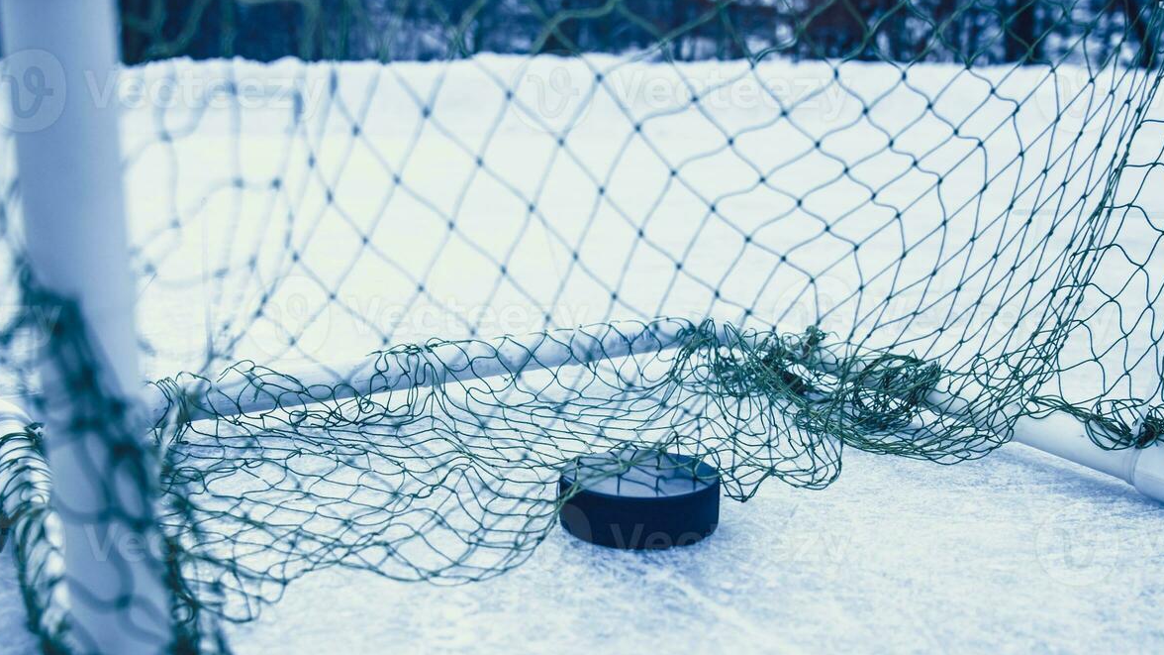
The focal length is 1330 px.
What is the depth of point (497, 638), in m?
0.557
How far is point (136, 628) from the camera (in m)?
0.454
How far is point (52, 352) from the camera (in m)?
0.432
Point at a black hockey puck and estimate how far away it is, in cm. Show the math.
Location: (639, 500)
Endpoints: (559, 492), (718, 500)
Span in the image = √((718 - 559)² + (500 - 492)²) = 159 px
Physical span ≈ 7.5 cm
Depth = focal length · physical span / span in the image = 1330 · 7.5 / 159 = 62.7 cm
